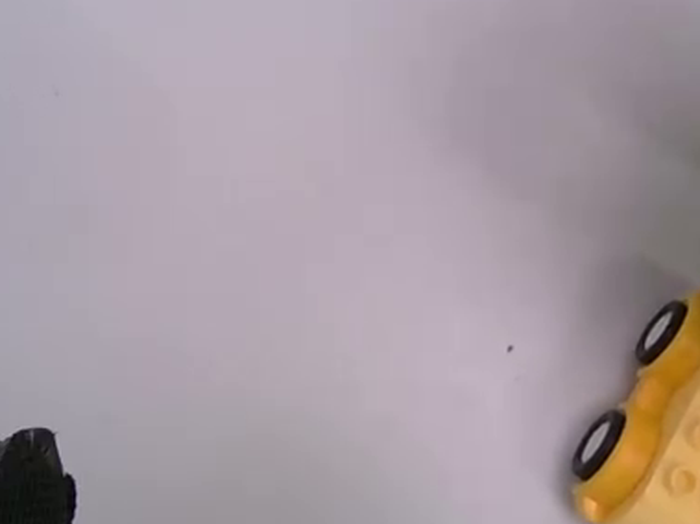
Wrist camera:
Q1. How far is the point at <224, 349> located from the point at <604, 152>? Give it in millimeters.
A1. 172 millimeters

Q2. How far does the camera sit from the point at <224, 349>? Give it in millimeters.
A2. 270 millimeters

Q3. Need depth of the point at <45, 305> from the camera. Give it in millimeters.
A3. 274 millimeters

